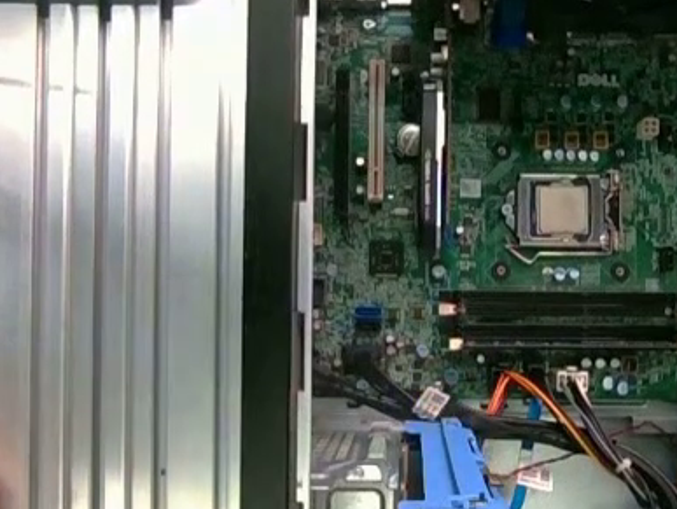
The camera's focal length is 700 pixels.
Question: Are the camera and the point at <669, 111> separated by more than 300 mm? True or false?
Answer: true

Question: Which sits further from the lens, the point at <439, 312> or the point at <453, 455>?
Answer: the point at <439, 312>

Question: Need depth of the point at <518, 25> from the camera.
Answer: 421 mm

Question: Let me know the depth of the point at <336, 298>.
Answer: 430 mm

